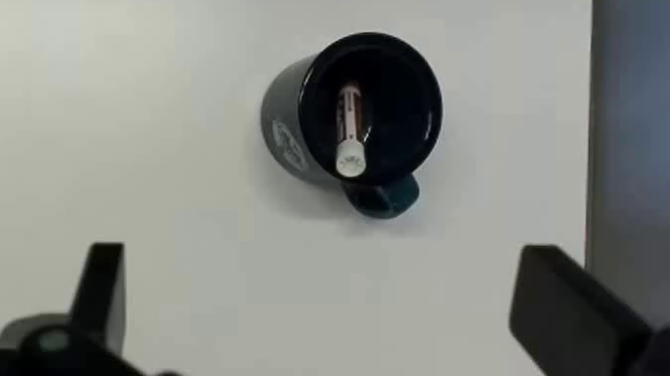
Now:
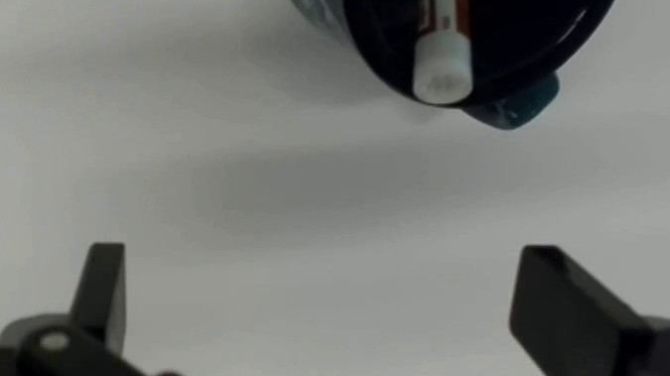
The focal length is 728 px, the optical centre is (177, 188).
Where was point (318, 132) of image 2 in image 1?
[289, 236]
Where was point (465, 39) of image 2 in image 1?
[361, 145]
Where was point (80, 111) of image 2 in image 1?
[146, 208]
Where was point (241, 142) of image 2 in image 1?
[242, 238]
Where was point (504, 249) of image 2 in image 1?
[420, 335]
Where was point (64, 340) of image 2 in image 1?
on the gripper
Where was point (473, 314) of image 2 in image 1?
out of view
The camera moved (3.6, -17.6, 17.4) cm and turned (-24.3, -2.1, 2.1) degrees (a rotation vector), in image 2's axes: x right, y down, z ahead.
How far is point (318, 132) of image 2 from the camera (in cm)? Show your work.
Match in image 1: (289, 236)
Lens distortion: small
Without the rotation = (289, 236) rotated by (24.3, 2.1, -2.1) degrees = (321, -90)
Disparity in y = -90 - 132 = -222 px
Pixels from centre = -90 - 188 = -278 px
Depth = (focal length × move down - pixels from centre × move ahead) / disparity = (728 × (-17.6) - (-278) × 17.4) / (-222) = (-12812.8 - (-4837.2)) / (-222) = -7975.6 / (-222) = 35.9 cm
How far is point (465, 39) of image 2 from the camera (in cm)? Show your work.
Match in image 1: (361, 145)
Lens distortion: small
Without the rotation = (361, 145) rotated by (24.3, 2.1, -2.1) degrees = (408, -205)
Disparity in y = -205 - 39 = -244 px
Pixels from centre = -205 - 188 = -393 px
Depth = (focal length × move down - pixels from centre × move ahead) / disparity = (728 × (-17.6) - (-393) × 17.4) / (-244) = (-12812.8 - (-6838.2)) / (-244) = -5974.6 / (-244) = 24.5 cm
